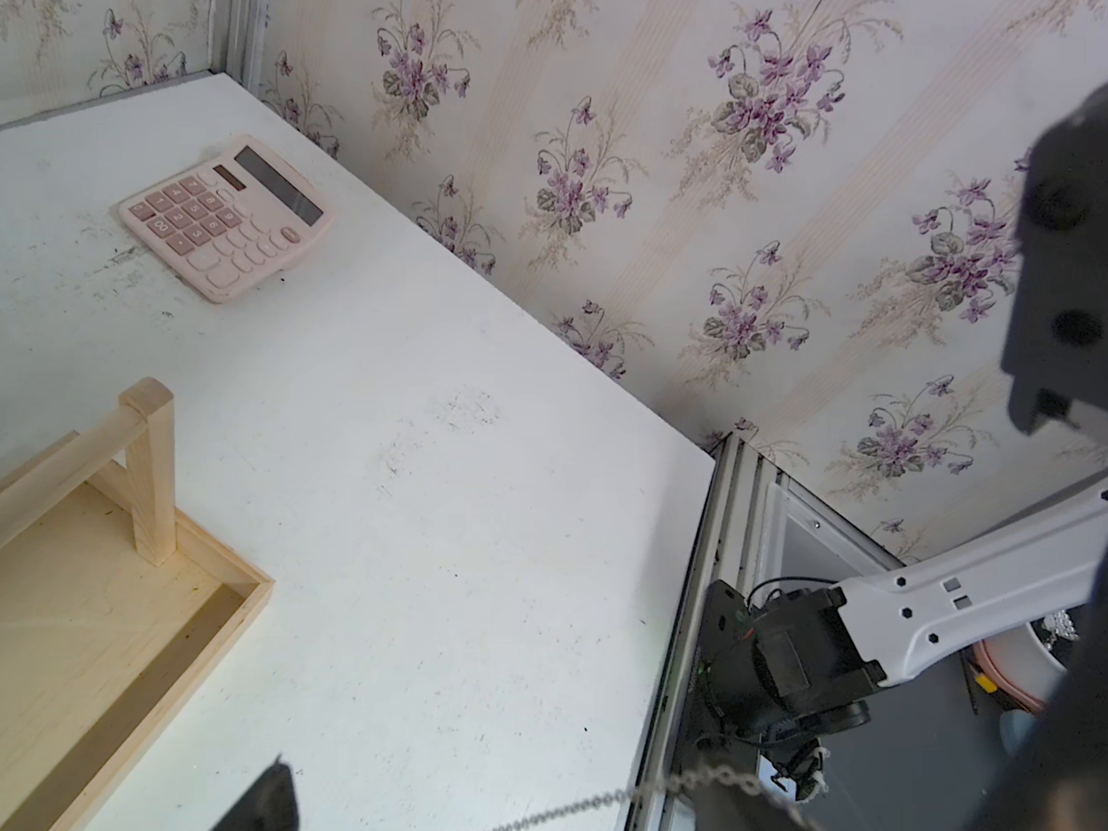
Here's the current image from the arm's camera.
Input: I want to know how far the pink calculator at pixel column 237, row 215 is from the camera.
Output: 53.7 cm
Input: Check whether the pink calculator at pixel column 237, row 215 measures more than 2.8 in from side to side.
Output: yes
